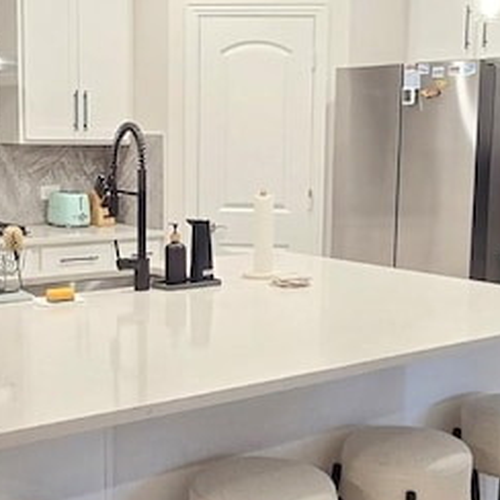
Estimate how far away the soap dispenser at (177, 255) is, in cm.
278.9
